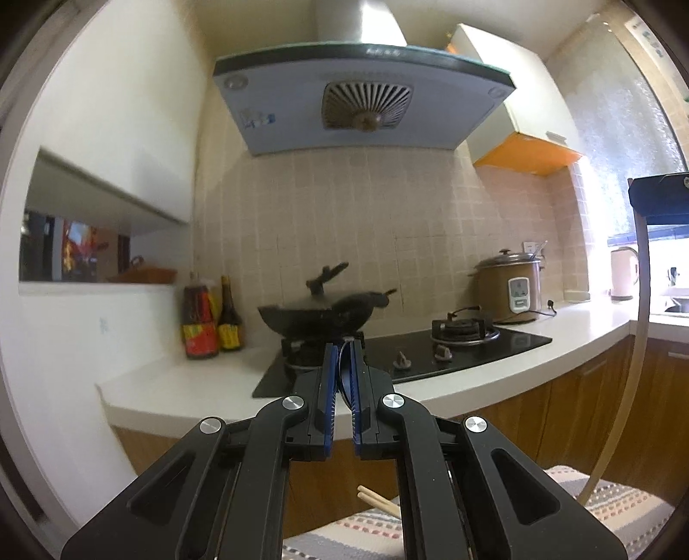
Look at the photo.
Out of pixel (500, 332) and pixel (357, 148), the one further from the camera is pixel (357, 148).
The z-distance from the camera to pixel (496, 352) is five hundred forty-seven millimetres.
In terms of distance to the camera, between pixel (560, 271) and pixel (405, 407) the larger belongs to pixel (560, 271).
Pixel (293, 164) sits nine hundred eighty-two millimetres from the camera.
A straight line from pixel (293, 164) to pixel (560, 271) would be one thousand four hundred fifty-eight millimetres long.
